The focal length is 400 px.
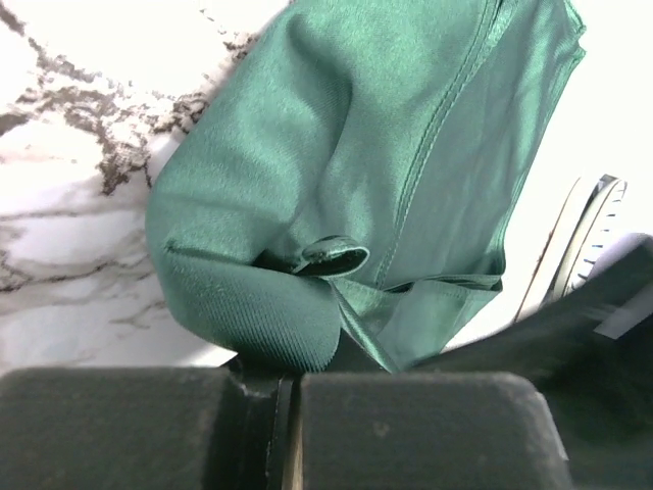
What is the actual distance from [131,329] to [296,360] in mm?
54

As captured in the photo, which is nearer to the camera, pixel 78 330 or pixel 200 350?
pixel 78 330

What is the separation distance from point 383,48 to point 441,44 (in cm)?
3.8

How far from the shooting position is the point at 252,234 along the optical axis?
0.385ft

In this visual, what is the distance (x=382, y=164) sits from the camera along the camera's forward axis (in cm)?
16.3

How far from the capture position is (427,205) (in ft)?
0.668

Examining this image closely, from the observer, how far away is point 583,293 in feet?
0.603

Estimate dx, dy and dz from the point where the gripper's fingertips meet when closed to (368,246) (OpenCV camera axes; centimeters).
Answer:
(2.4, -2.0, 3.0)

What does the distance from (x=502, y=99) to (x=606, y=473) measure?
182mm

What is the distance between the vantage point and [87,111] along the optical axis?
3.23 inches

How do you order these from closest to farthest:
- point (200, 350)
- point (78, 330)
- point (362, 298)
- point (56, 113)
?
point (56, 113)
point (78, 330)
point (200, 350)
point (362, 298)

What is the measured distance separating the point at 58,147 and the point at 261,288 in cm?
5.3

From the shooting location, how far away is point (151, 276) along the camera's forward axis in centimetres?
10.8

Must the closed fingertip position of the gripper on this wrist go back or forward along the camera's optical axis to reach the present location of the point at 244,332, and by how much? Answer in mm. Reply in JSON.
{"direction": "back", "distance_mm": 53}

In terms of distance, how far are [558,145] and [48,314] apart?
0.365 m

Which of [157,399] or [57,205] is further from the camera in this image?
[57,205]

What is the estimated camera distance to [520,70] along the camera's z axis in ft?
0.728

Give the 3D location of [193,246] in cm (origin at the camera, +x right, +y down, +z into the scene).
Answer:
(-3.5, -0.1, 10.3)

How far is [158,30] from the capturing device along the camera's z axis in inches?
3.37

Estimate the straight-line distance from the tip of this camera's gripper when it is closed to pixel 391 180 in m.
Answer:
0.063

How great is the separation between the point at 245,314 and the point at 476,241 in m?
0.216

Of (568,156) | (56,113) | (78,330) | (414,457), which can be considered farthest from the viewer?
(568,156)

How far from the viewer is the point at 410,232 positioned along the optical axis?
0.662 feet

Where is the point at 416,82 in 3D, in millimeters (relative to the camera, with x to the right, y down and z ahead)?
(35, -67, 158)

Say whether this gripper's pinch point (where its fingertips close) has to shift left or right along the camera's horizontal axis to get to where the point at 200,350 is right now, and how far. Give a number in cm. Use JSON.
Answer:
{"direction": "left", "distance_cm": 3.6}

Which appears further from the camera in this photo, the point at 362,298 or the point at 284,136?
the point at 362,298

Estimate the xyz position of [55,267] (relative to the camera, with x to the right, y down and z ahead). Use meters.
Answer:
(-0.062, 0.004, 0.089)
